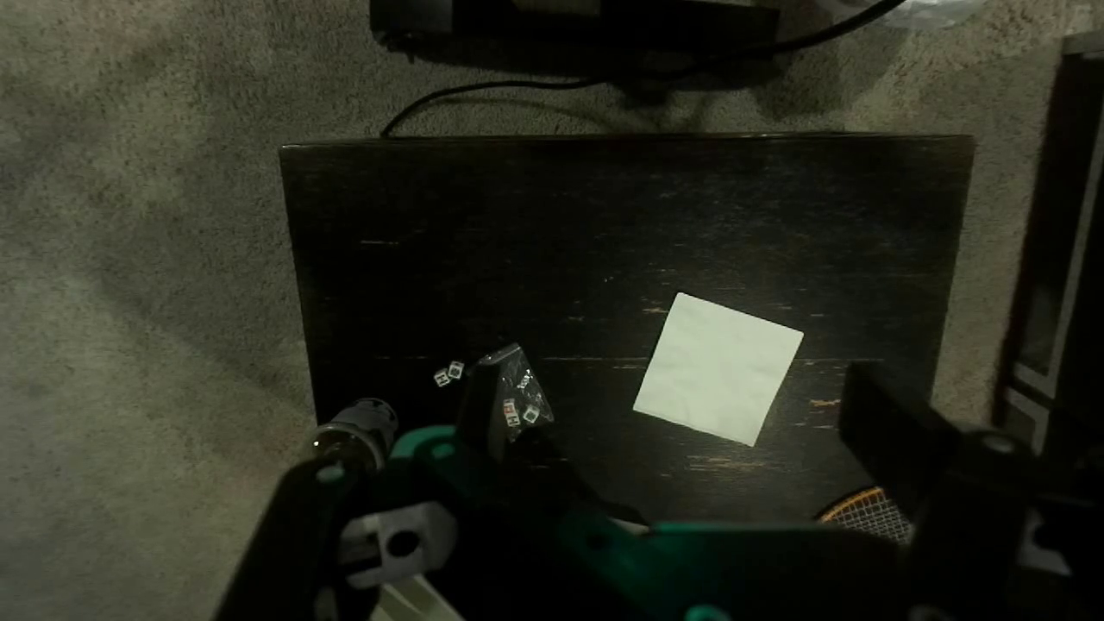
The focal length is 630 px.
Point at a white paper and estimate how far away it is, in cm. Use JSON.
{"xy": [726, 352], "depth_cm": 78.2}
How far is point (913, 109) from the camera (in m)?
1.090
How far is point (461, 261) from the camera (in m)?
0.794
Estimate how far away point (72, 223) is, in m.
1.317
